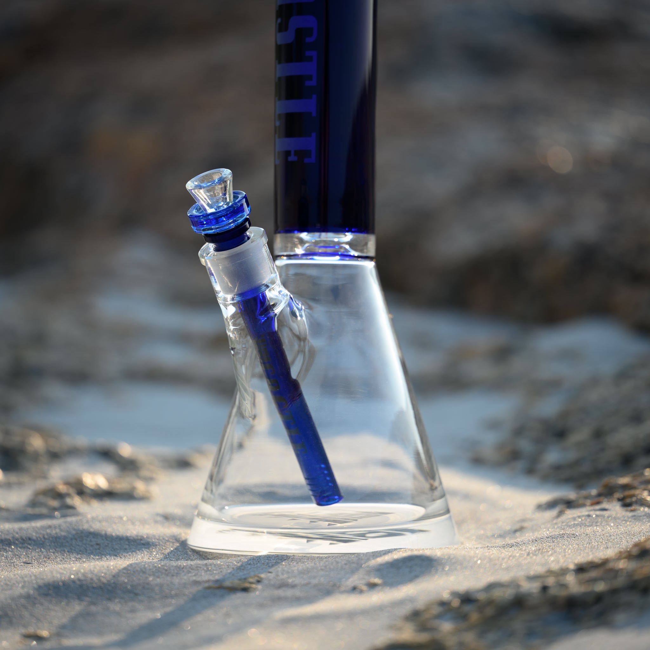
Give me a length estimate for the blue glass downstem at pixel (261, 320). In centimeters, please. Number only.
16.7
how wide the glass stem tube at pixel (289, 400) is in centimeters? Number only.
1.4
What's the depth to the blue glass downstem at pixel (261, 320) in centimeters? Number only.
52.3
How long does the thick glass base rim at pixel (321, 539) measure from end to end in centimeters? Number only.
12.9
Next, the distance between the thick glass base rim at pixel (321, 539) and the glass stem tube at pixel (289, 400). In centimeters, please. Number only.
6.7
